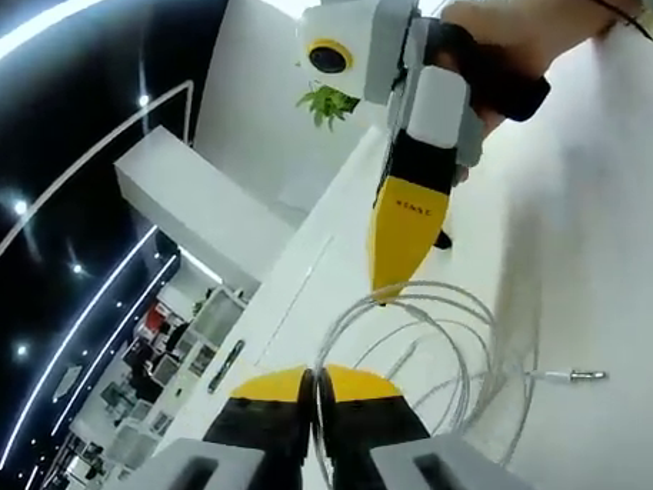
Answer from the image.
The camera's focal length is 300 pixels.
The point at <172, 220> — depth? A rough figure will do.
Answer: 102 inches, roughly.
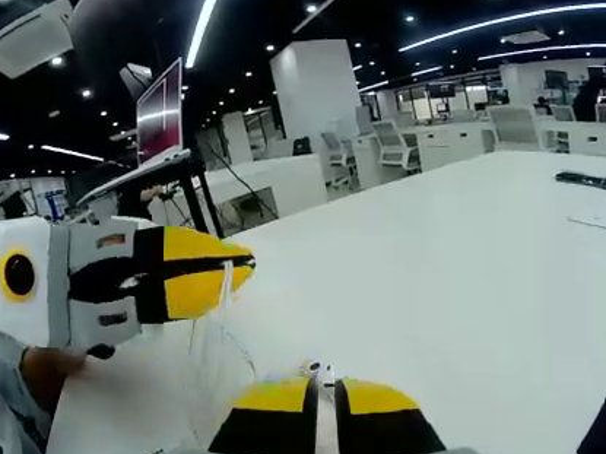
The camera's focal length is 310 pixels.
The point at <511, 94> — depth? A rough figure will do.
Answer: 174 inches, roughly.
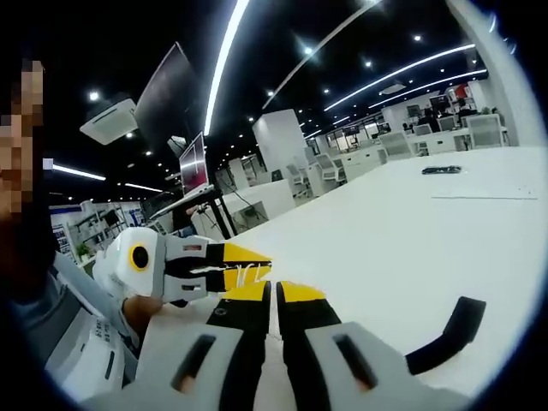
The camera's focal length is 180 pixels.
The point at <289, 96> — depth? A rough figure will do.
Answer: 164 inches, roughly.
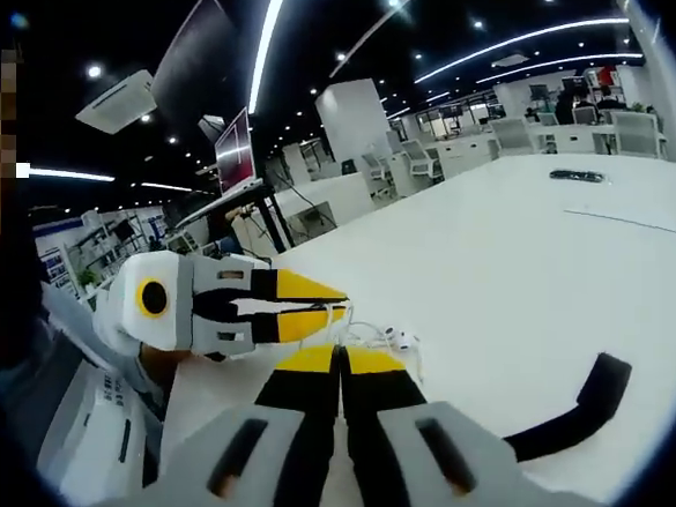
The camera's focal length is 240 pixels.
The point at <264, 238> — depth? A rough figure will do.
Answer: 74 inches, roughly.
